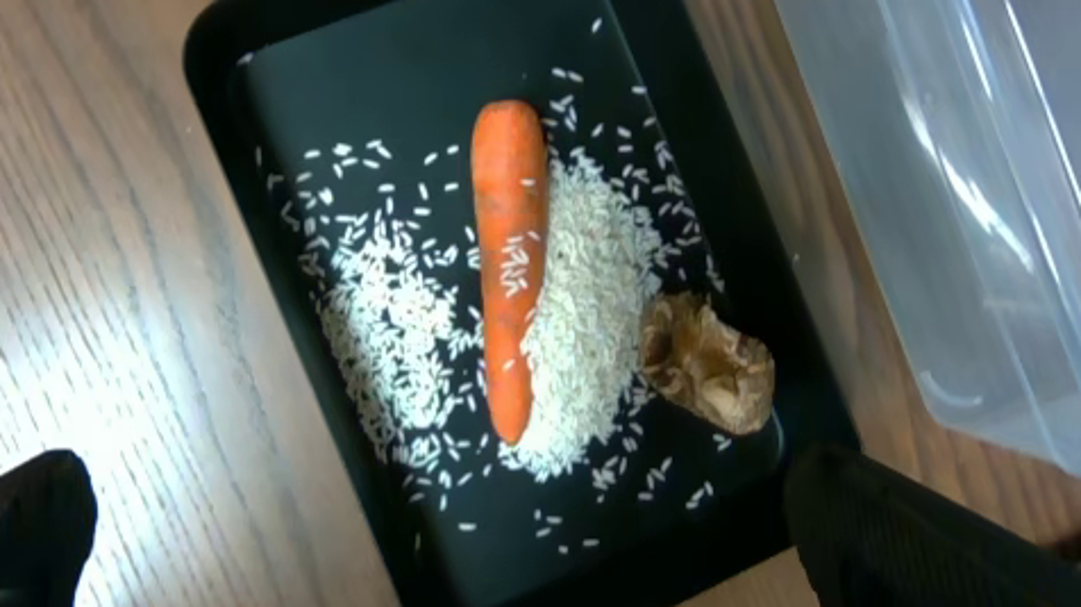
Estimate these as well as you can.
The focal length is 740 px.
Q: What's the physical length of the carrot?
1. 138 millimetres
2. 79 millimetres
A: 1.
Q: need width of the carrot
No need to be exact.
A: 23 millimetres
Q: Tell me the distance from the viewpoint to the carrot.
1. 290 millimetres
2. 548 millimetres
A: 1.
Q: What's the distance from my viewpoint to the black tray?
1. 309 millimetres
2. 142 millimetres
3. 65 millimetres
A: 1.
